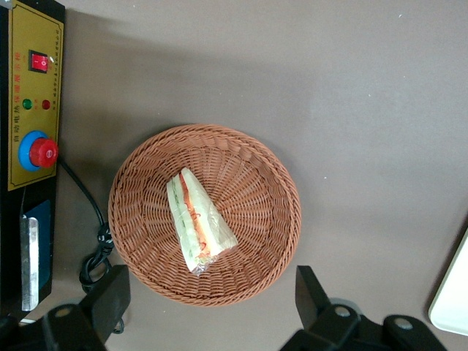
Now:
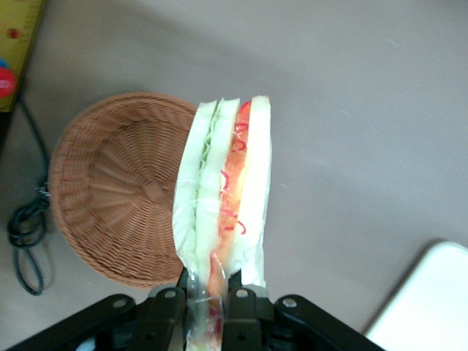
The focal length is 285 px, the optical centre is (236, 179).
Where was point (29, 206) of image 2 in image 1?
[94, 255]
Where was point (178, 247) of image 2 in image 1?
moved
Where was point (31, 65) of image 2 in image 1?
[64, 126]
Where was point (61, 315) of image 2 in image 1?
[145, 345]
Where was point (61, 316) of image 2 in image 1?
[146, 347]
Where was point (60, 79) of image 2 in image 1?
[93, 132]
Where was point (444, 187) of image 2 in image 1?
out of view
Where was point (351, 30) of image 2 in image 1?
[358, 15]
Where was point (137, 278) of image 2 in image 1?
[212, 297]
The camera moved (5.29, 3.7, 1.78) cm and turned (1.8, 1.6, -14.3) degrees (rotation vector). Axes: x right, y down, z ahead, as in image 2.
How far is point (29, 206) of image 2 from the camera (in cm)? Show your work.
Same point in image 1: (94, 255)
Lens distortion: small
Corrected for the turn = (94, 255) rotated by (-1.8, -1.6, 14.3) degrees = (67, 226)
Parallax in x = 67 - 29 = 38 px
Pixels from centre = 67 - 236 = -169 px
Depth = (focal length * move right - pixels from centre * move ahead) / parallax = (285 * 5.29 - (-169) * 1.78) / 38 = (1507.65 - (-300.82)) / 38 = 1808.47 / 38 = 47.6 cm
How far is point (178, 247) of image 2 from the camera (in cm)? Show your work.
Same point in image 1: it moved, so can't triangulate
Estimated depth ≈ 13.7 cm
